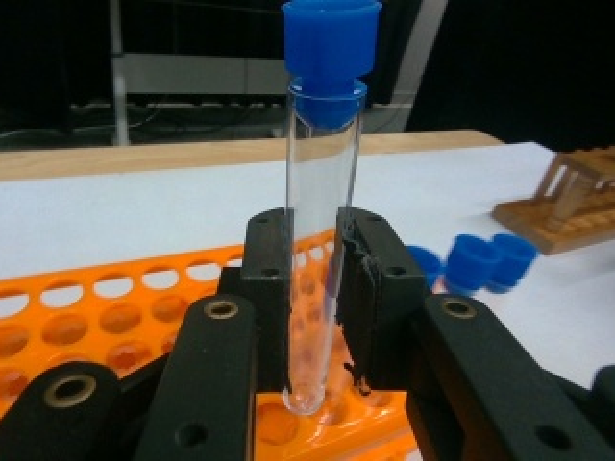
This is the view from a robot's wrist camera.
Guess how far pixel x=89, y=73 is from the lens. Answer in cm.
188.9 centimeters

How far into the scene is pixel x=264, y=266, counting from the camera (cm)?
8.2 centimeters

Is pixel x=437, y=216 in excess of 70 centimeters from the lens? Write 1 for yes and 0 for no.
0

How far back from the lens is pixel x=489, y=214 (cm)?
43.7 centimeters

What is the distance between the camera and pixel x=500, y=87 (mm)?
1320 millimeters

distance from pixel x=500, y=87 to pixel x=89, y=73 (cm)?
174.1 centimeters

